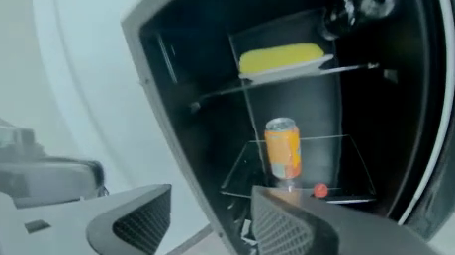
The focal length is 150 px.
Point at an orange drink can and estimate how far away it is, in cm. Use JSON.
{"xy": [283, 149], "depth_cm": 26.4}
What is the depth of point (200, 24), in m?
0.256
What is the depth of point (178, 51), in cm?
25.7
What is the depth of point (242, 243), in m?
0.380
